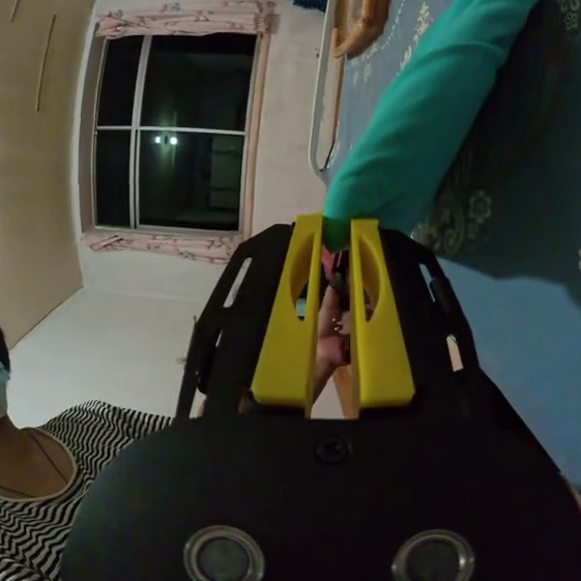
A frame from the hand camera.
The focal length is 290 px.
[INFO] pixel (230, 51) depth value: 10.7 feet.
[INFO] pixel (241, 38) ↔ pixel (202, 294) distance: 12.7 feet.
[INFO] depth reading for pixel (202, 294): 14.6 feet.
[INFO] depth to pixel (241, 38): 10.3 feet.
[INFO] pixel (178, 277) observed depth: 14.7 feet.
